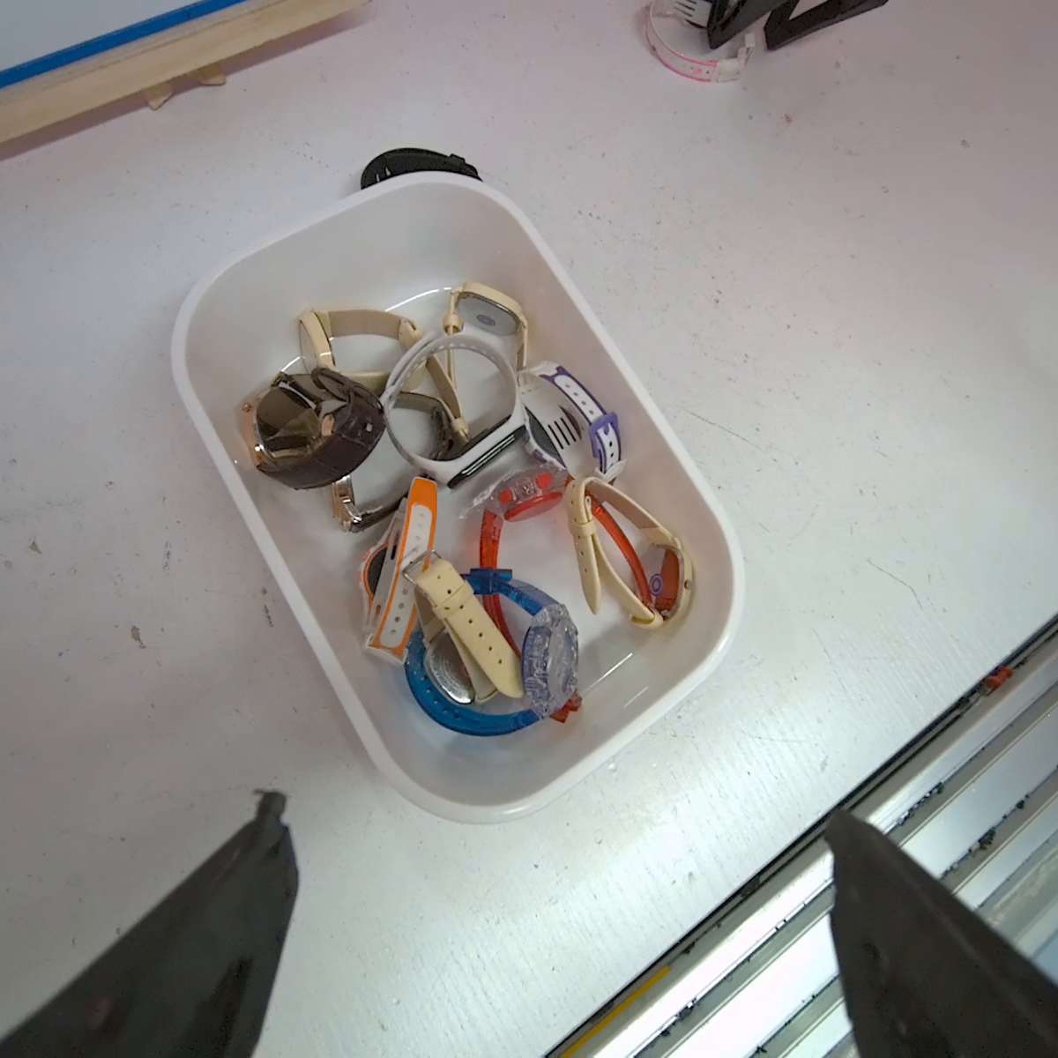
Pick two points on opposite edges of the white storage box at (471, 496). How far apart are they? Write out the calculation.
Physical size ≈ 24.5 cm
Endpoints: (319, 215), (611, 753)
Apparent size = √((611 - 319)² + (753 - 215)²) = 612 px
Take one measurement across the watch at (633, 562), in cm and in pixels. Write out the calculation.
Physical size ≈ 6.1 cm
Endpoints: (618, 489), (647, 627)
Apparent size = √((647 - 618)² + (627 - 489)²) = 141 px
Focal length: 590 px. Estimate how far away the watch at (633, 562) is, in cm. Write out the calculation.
Depth = focal length × physical size / apparent size = 590 × 6.1 / 141 = 25.5 cm
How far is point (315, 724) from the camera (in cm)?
26.7
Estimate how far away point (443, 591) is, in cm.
23.5
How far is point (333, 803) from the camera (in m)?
0.26
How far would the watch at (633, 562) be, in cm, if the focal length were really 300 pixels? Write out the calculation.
Depth = focal length × physical size / apparent size = 300 × 6.1 / 141 = 13.0 cm
